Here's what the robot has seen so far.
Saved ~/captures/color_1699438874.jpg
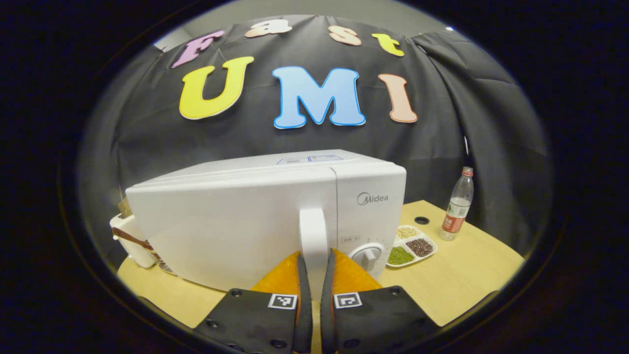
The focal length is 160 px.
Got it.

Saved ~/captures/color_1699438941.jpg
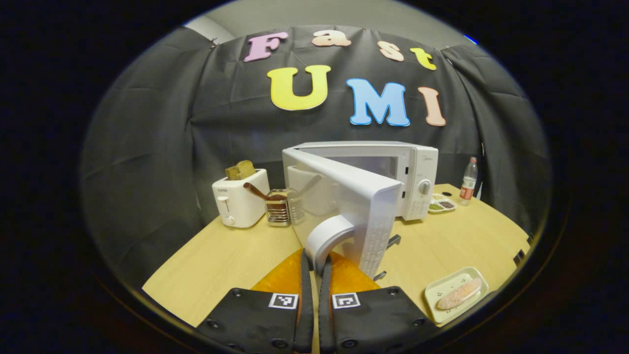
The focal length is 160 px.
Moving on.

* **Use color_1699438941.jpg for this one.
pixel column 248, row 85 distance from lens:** 69 cm
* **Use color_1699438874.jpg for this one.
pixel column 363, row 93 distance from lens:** 56 cm
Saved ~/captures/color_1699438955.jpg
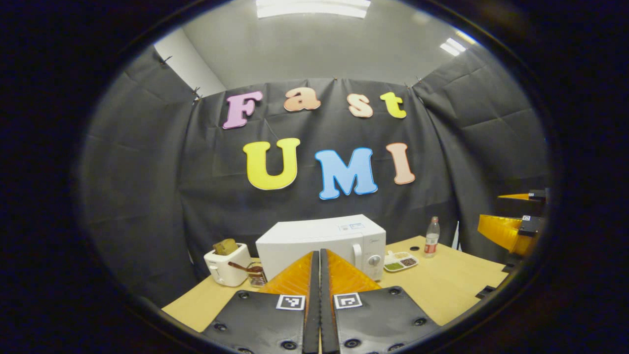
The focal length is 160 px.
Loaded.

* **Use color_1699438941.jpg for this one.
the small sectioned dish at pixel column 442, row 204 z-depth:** 49 cm
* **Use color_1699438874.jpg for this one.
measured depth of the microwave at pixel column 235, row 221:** 14 cm
